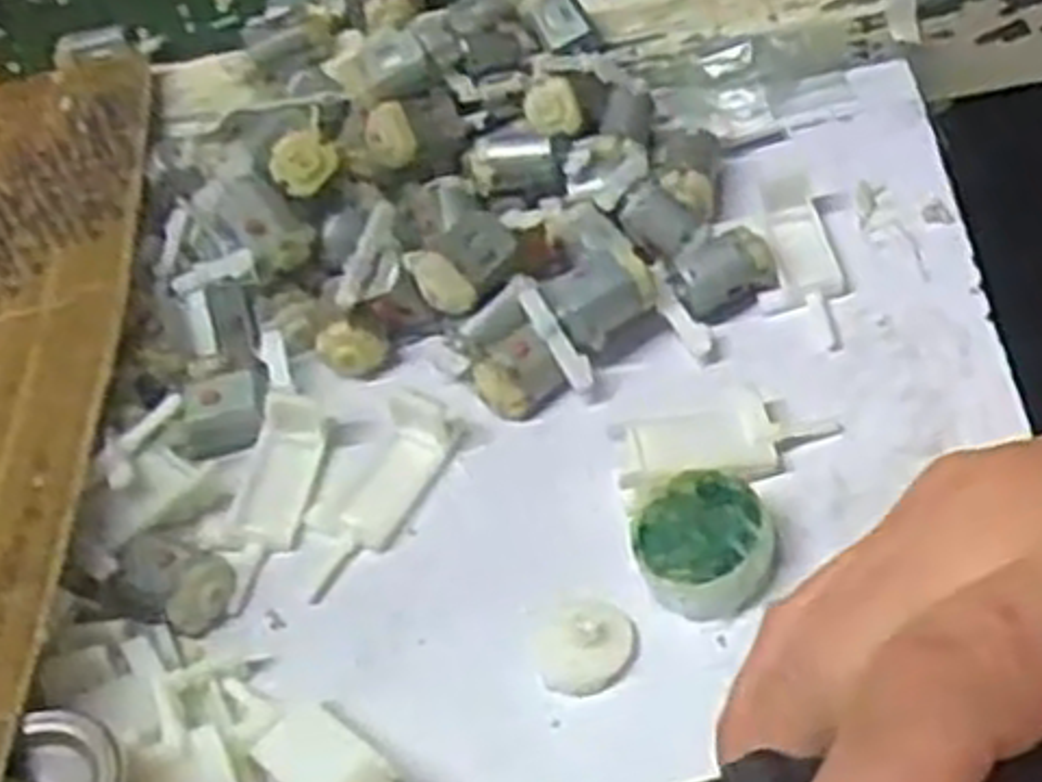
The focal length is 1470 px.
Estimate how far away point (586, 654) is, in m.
0.344
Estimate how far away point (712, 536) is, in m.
0.346
